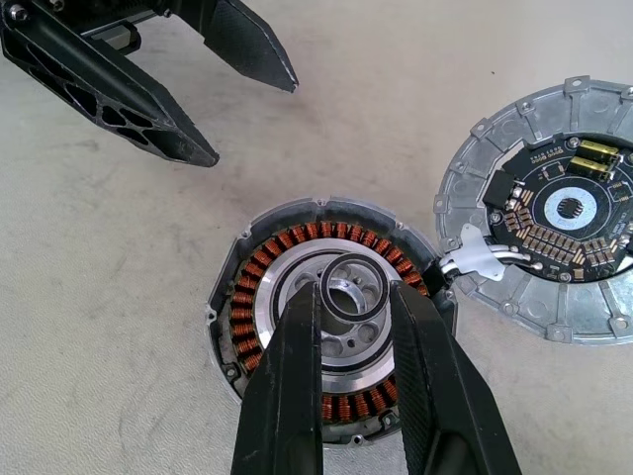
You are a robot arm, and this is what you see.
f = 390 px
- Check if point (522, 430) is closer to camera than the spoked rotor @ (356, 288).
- No
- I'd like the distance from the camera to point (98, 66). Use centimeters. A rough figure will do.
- Approx. 12 cm
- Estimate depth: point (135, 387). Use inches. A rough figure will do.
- Approx. 6 in
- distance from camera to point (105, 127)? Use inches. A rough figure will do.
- Approx. 5 in
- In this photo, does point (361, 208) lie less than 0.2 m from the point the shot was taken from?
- Yes
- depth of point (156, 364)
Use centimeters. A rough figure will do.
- Approx. 15 cm
